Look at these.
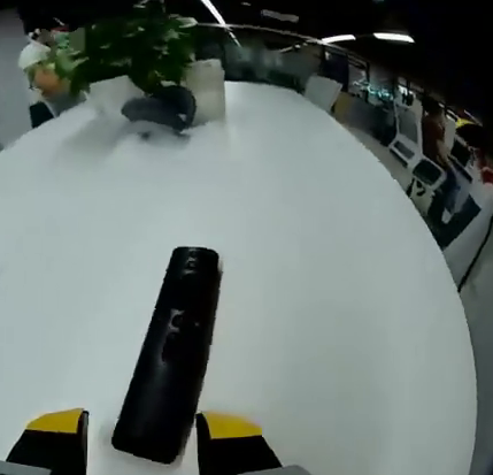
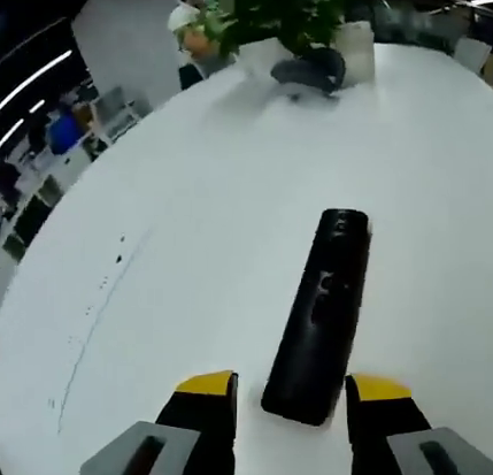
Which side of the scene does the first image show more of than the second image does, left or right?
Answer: right
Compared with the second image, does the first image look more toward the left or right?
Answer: right
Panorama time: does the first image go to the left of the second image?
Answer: no
